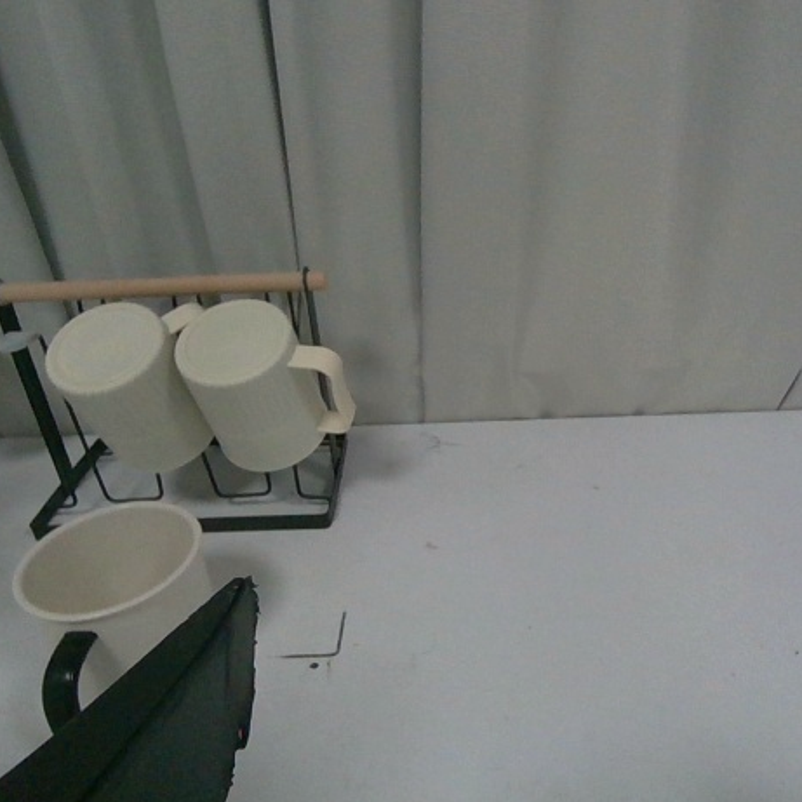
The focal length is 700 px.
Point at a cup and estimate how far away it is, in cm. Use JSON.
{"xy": [247, 369], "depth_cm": 41.8}
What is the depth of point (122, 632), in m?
0.340
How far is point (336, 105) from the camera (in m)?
0.469
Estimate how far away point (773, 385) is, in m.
0.630
